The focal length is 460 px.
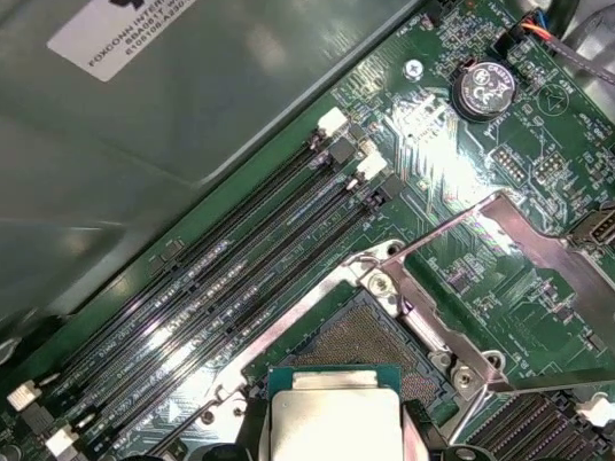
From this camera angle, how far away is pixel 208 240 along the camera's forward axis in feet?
0.559

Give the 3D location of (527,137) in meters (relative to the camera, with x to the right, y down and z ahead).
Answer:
(0.084, -0.036, 0.172)

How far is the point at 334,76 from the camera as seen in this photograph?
17.3 cm

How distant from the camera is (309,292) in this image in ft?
0.561

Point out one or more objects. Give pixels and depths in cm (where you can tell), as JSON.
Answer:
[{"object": "grey metal housing", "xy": [116, 119], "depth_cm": 8.8}, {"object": "cpu cover", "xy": [568, 272]}]

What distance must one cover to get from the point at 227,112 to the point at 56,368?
4.76 inches

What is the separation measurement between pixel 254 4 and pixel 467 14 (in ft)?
0.389

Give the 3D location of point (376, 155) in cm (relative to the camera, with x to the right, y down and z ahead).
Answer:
(2.4, -2.6, 15.4)

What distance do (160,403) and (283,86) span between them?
0.409 feet

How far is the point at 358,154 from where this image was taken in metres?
0.162

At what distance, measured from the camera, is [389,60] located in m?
0.173

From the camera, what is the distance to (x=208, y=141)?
0.444 feet

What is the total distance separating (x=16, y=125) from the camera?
6.9 centimetres

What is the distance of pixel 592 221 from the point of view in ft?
0.534

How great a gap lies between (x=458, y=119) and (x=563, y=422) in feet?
0.390
